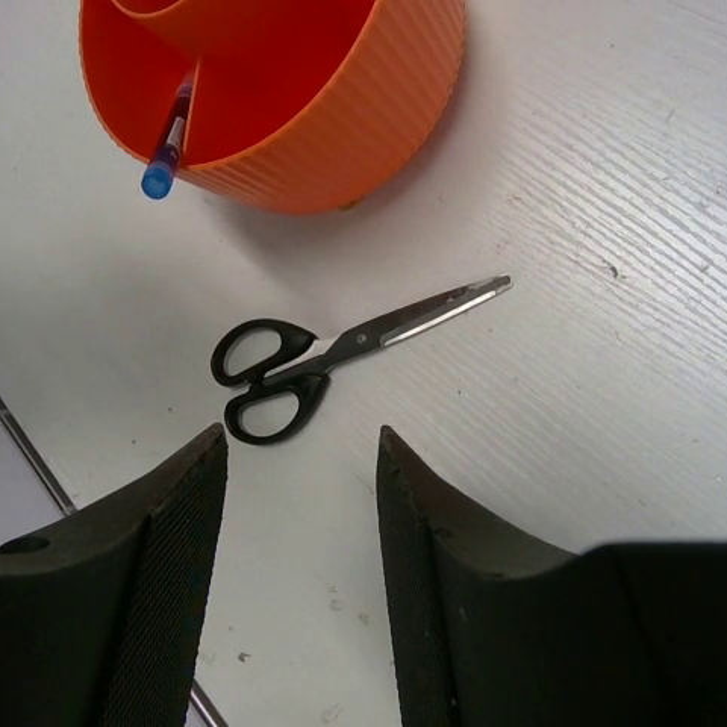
Q: Forward gap along the approach axis between gripper tips and the scissors?
A: 10.2 cm
